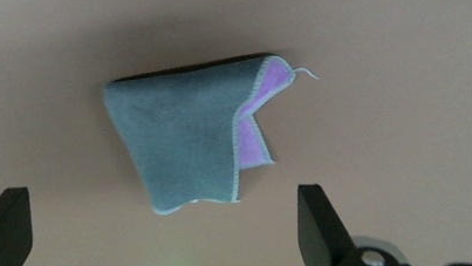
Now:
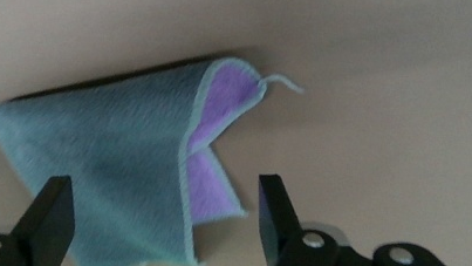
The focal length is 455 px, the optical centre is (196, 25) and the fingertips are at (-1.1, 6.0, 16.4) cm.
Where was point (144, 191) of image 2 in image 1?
[210, 143]
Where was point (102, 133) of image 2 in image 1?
[192, 102]
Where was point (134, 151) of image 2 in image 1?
[207, 116]
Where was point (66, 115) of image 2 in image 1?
[165, 90]
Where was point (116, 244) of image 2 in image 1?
[182, 183]
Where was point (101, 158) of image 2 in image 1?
[187, 120]
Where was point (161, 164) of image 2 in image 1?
[221, 126]
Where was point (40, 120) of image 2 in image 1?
[144, 94]
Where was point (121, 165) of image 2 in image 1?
[197, 125]
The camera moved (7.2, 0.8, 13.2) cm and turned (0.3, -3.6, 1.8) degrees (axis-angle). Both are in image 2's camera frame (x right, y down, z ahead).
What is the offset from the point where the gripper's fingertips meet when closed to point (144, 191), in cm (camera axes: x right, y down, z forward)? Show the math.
In image 1: (210, 143)
Lens distortion: small
With the camera's turn undone = (210, 143) rotated by (-0.3, 3.6, -1.8) degrees = (243, 145)
Shift in x = 243 - 144 = 99 px
Pixels from centre = 243 - 196 = 47 px
Depth = (focal length · move right - pixels from centre · move ahead) / shift = (455 · 7.2 - 47 · 13.2) / 99 = (3276 - 620.4) / 99 = 2655.6 / 99 = 26.8 cm
Right of the camera = (x - centre x) · depth / focal length = (144 - 196) · 26.8 / 455 = -3.1 cm
Down from the camera = (y - centre y) · depth / focal length = (191 - 25) · 26.8 / 455 = 9.8 cm
Offset = (right, down, depth) - fingertips = (-3.1, 9.8, 26.8) - (-1.1, 6.0, 16.4) = (-2.0, 3.8, 10.4) cm
Would closing now pinch that exact spot? no
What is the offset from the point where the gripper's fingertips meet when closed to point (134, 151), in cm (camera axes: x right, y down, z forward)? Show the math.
In image 1: (207, 116)
Lens distortion: small
With the camera's turn undone = (207, 116) rotated by (-0.3, 3.6, -1.8) degrees = (239, 118)
Shift in x = 239 - 134 = 105 px
Pixels from centre = 239 - 196 = 43 px
Depth = (focal length · move right - pixels from centre · move ahead) / shift = (455 · 7.2 - 43 · 13.2) / 105 = (3276 - 567.6) / 105 = 2708.4 / 105 = 25.8 cm
Right of the camera = (x - centre x) · depth / focal length = (134 - 196) · 25.8 / 455 = -3.5 cm
Down from the camera = (y - centre y) · depth / focal length = (151 - 25) · 25.8 / 455 = 7.1 cm
Offset = (right, down, depth) - fingertips = (-3.5, 7.1, 25.8) - (-1.1, 6.0, 16.4) = (-2.4, 1.1, 9.4) cm
Would closing now pinch that exact spot? no
